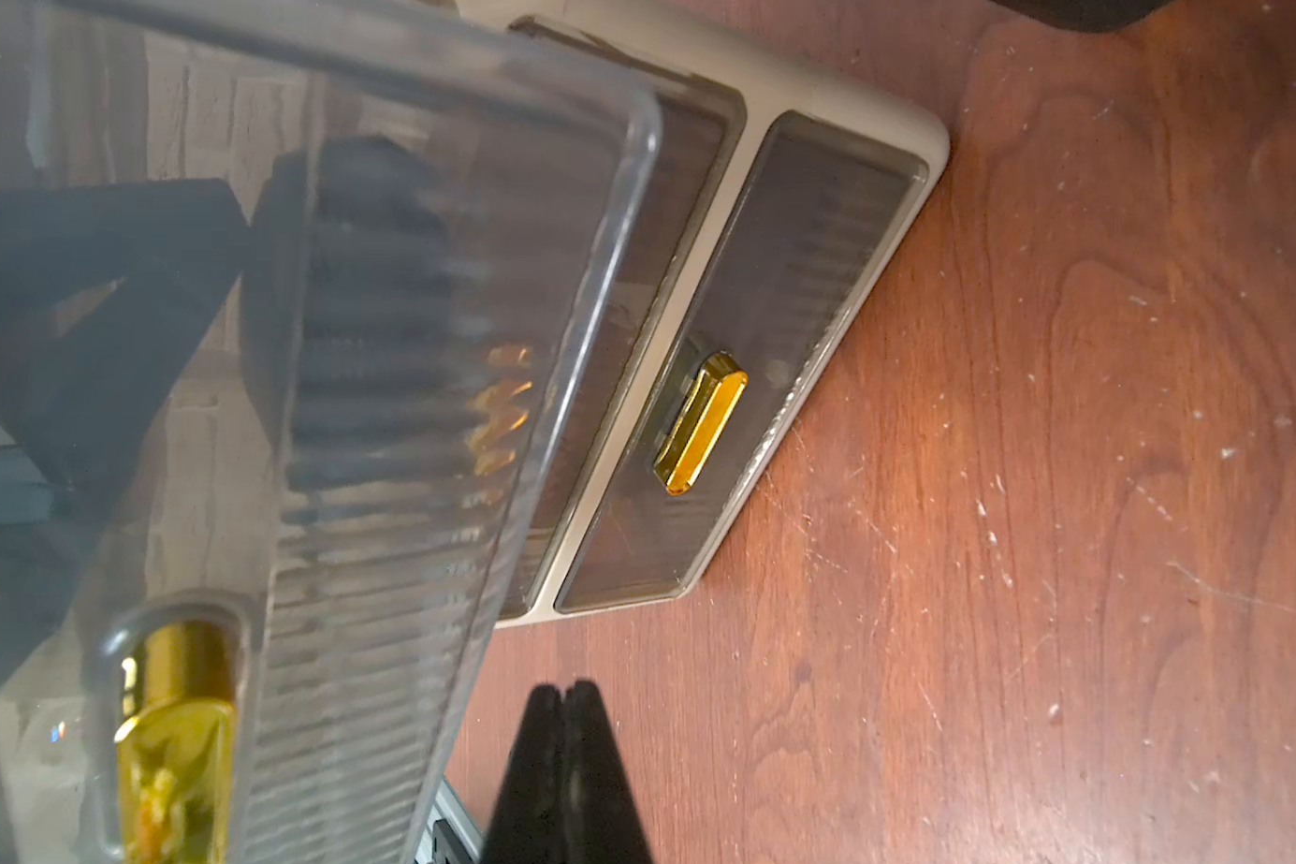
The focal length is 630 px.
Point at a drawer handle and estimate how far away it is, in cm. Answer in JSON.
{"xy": [722, 380], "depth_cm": 19.5}
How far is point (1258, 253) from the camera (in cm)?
13.5
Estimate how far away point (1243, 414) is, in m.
0.14
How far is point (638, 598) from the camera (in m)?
0.26
